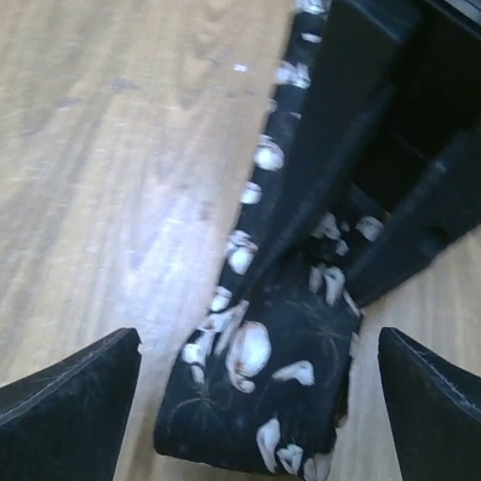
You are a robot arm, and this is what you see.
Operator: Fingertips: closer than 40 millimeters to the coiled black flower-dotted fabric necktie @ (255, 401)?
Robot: yes
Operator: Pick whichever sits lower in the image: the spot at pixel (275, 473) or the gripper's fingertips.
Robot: the spot at pixel (275, 473)
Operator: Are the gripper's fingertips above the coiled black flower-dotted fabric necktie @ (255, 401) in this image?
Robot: yes
